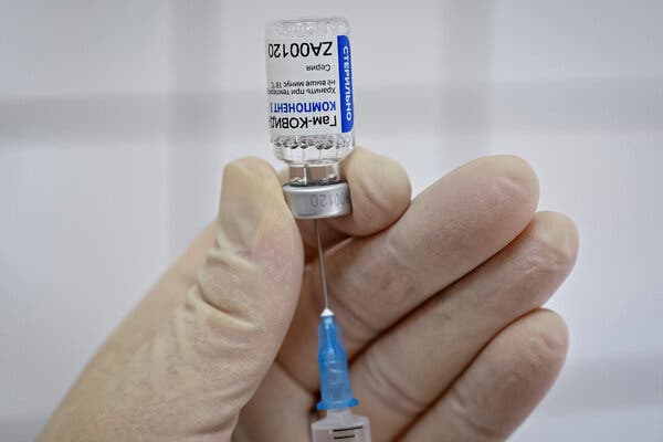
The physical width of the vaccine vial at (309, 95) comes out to 16 millimetres.
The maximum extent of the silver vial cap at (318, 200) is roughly 13 millimetres.
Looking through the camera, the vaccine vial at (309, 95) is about 240 millimetres away.
